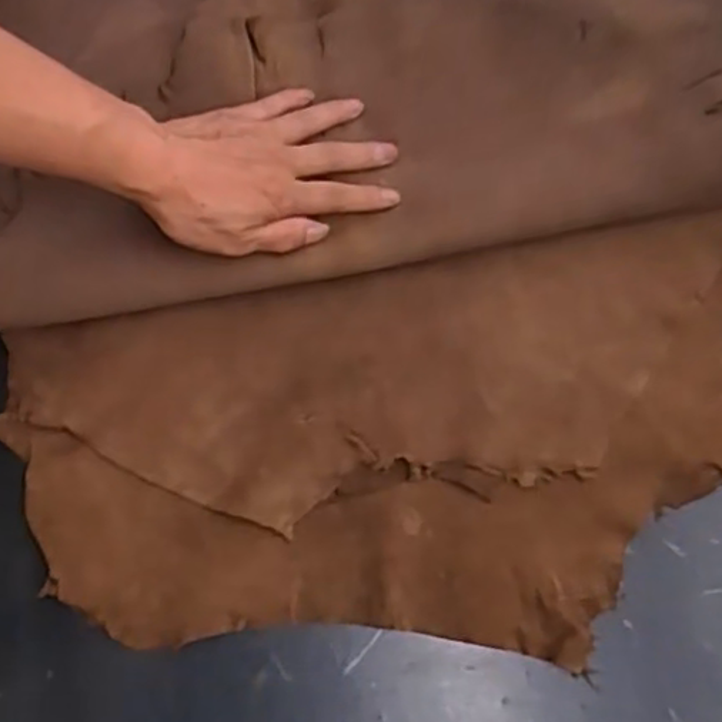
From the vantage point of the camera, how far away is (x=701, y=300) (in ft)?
1.950

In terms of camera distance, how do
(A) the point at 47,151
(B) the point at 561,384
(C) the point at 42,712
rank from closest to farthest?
1. (A) the point at 47,151
2. (C) the point at 42,712
3. (B) the point at 561,384

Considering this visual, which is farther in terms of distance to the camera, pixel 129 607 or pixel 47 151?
pixel 129 607

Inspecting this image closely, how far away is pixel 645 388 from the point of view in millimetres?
570

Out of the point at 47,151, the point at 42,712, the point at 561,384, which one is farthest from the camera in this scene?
the point at 561,384

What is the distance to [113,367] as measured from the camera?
54.7cm

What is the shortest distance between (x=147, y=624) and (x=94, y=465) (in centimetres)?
10.4

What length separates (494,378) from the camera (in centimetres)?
56.0

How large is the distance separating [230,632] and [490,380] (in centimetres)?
22.8

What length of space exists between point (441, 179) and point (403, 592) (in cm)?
27.3

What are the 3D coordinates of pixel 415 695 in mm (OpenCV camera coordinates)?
(32, 200, 519)

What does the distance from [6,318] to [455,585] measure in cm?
33.0

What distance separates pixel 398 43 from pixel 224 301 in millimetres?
221

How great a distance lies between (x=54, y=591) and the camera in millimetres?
514

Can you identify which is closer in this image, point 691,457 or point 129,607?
point 129,607

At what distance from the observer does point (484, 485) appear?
548mm

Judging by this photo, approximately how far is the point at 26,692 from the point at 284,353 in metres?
0.258

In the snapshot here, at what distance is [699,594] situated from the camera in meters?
0.547

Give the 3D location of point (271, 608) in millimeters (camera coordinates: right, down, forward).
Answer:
(-55, 152, 524)

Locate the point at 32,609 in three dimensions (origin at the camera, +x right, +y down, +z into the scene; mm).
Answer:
(-203, 154, 521)

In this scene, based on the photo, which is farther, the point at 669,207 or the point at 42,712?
the point at 669,207

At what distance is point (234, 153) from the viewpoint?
514 millimetres

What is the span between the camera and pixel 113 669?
0.508 m
